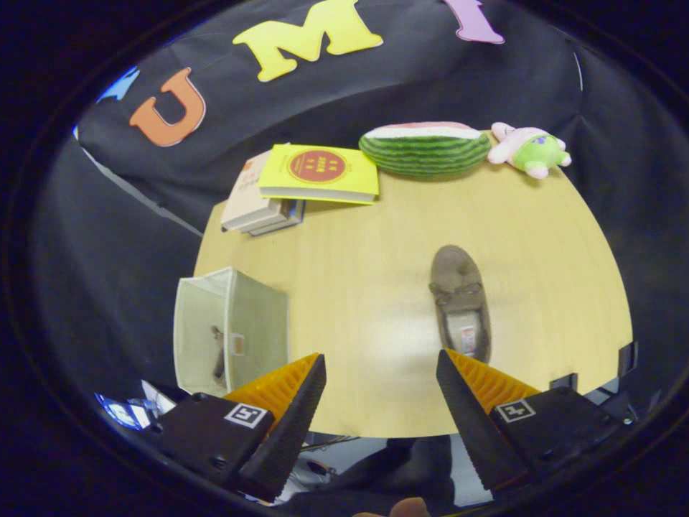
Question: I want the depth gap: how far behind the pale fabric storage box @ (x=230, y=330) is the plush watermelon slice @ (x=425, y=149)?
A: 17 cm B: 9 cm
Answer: B: 9 cm

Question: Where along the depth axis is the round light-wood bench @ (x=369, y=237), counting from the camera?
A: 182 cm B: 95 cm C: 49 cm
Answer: C: 49 cm

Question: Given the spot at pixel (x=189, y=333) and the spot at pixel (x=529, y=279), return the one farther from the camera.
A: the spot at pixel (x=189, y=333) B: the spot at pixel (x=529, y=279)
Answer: A: the spot at pixel (x=189, y=333)

